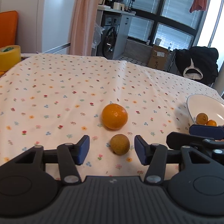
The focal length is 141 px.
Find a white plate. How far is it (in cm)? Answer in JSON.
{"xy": [210, 105], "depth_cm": 29.0}
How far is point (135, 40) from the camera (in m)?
2.545
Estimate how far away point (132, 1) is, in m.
2.066
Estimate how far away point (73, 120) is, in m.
0.206
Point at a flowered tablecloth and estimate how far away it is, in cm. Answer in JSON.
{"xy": [57, 91], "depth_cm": 25.5}
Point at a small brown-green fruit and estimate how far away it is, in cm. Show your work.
Location: (120, 144)
Edges: (112, 136), (127, 152)
Span in pixels = sqrt((127 - 112)^2 + (152 - 136)^2) = 22 px
Physical span: about 2.8 cm
Distance from the camera = focal length * physical span / span in pixels = 141 * 2.8 / 22 = 17.9 cm
